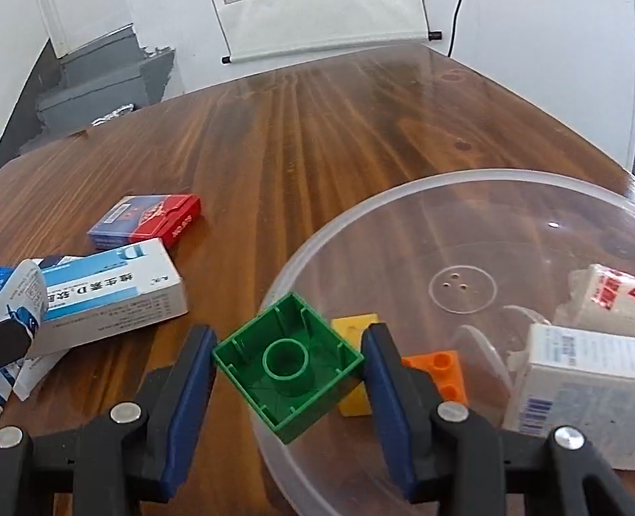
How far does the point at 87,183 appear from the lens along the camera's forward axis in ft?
1.530

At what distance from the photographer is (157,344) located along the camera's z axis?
0.223 metres

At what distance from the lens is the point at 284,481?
118 millimetres

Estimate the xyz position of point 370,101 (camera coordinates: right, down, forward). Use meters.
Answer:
(0.066, -0.188, 0.468)

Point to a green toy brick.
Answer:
[288,364]

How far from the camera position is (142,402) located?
8.2 centimetres

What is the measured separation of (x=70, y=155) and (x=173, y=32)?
1.045 m

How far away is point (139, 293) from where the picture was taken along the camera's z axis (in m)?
0.217

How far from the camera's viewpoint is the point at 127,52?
60.68 inches

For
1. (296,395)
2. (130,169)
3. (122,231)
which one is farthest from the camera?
(130,169)

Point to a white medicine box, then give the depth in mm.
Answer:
(607, 393), 104 mm

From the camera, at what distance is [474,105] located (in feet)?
1.330

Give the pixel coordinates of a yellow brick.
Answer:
(352, 327)

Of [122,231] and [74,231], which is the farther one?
[74,231]

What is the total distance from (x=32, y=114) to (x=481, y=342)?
230.9 centimetres

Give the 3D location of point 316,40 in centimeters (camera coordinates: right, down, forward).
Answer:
(0.7, -69.7, 118.6)

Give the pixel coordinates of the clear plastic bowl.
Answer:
(622, 207)

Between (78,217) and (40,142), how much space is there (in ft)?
5.738

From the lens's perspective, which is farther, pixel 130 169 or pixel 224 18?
pixel 224 18

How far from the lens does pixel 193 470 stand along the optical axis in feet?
0.517

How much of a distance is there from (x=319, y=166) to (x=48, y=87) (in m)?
2.171

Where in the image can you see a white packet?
[618, 302]
